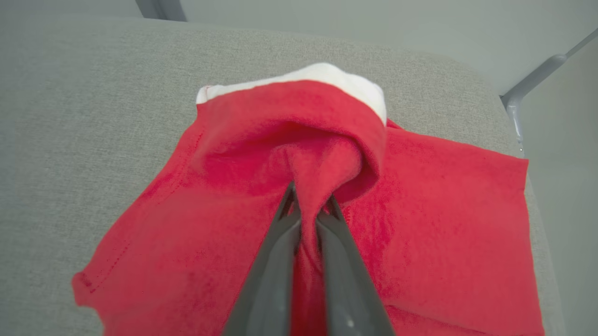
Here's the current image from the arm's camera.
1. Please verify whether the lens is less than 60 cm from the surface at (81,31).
yes
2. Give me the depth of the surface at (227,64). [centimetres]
25.8 cm
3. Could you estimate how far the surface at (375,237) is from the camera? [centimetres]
16.9 cm
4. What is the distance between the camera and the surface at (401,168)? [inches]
7.5 in
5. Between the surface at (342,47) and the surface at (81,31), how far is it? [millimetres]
328 mm
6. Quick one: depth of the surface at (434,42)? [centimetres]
53.9 cm
